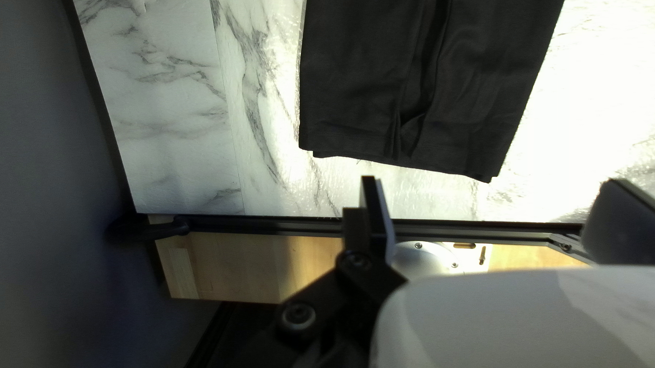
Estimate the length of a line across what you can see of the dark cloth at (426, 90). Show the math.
Physical size ≈ 23.7 cm
Edges: (300, 89), (530, 91)
Size in the image = √((530 - 300)² + (91 - 89)²) = 230 px
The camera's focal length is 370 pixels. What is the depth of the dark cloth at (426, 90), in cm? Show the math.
Depth = focal length · physical size / size in the image = 370 · 23.7 / 230 = 38.1 cm
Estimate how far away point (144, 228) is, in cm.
49.4
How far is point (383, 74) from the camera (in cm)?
38.9
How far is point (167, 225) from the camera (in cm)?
49.6
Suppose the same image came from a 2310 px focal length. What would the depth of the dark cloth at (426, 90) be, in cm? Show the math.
Depth = focal length · physical size / size in the image = 2310 · 23.7 / 230 = 238.0 cm
